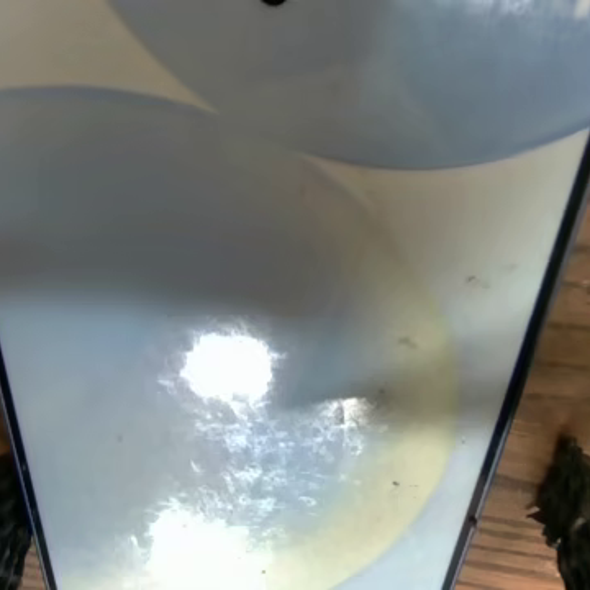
Operator: To line the hand up with the phone, how far left or right, and how far up or down in inches?
Robot: 0.0 in to the right and 2.2 in up
Operator: distance from camera to the phone in inches?
Robot: about 2.7 in
